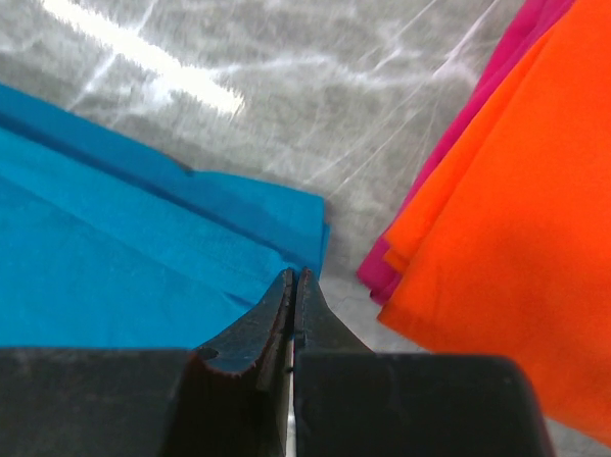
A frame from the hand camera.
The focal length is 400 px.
Input: How far off is the surface at (439, 162) from the surface at (531, 428)? [millimeters]
Output: 157
Input: How far off is the surface at (95, 83) from the surface at (443, 181)? [millimeters]
Output: 166
Input: How far off is the surface at (154, 342) from the surface at (54, 255)? [millimeters]
Output: 66
Input: Tell me which of the surface at (154, 342) and the surface at (439, 162) is more distant from the lens.
Output: surface at (154, 342)
Input: Which is further into the scene, the surface at (95, 83) or the surface at (531, 428)?
Output: surface at (95, 83)
Input: How far away does the surface at (485, 212) sit from the point where this was shot? [millimeters]
Output: 155
